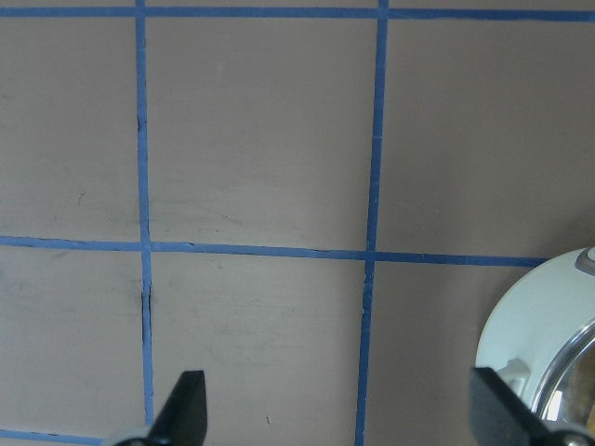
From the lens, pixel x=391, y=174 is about 43.5 cm away.
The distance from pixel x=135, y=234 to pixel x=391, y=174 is 27.8 cm.
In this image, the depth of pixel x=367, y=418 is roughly 47.5 cm.
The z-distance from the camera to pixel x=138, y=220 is 46.0 cm.
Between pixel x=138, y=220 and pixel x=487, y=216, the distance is 36.3 cm.
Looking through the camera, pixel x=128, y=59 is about 43.6 cm away.
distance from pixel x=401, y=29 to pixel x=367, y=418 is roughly 40.8 cm
